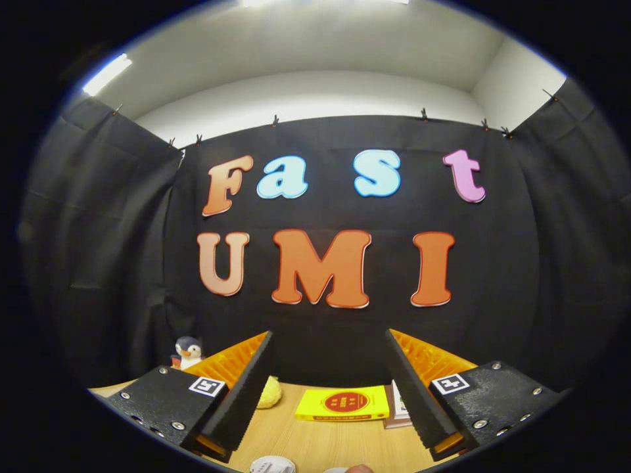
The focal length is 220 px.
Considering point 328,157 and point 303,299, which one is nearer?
point 303,299

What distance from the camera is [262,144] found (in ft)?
3.408

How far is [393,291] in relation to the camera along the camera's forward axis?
2.369 feet

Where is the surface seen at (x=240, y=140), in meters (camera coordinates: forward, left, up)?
(1.091, 0.445, 0.639)

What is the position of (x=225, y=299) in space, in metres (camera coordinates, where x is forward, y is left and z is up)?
(0.861, 0.402, -0.312)

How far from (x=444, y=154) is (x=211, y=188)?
1.189m

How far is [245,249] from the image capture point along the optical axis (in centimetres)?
88.8

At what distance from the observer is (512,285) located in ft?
1.988

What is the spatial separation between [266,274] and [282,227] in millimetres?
229

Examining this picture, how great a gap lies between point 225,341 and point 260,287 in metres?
0.362

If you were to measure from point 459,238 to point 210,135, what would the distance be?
1.601 meters

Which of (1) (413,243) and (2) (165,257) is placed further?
(2) (165,257)

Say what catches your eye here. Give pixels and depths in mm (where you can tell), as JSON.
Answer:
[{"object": "small penguin toy", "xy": [186, 351], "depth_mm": 526}, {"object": "thin booklet", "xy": [399, 408]}, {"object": "wooden table", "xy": [323, 441]}]

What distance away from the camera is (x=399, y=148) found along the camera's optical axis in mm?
869

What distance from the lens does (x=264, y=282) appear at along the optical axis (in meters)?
0.835

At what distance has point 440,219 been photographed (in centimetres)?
75.1

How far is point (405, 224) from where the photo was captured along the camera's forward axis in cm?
77.5

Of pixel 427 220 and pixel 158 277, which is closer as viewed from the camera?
pixel 427 220
